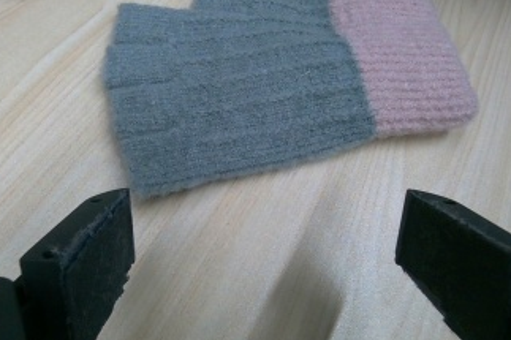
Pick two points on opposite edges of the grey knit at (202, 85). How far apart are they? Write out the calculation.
Actual size ≈ 10.3 cm
Edge pixels: (113, 106), (350, 51)
Apparent size = sqrt((350 - 113)^2 + (106 - 51)^2) = 243 px
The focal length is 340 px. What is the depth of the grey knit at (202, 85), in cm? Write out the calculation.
Depth = focal length * actual size / apparent size = 340 * 10.3 / 243 = 14.4 cm
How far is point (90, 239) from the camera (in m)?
0.069
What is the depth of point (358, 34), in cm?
15.9
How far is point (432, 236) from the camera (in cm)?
8.1
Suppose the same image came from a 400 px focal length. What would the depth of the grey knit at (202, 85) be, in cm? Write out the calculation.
Depth = focal length * actual size / apparent size = 400 * 10.3 / 243 = 17.0 cm
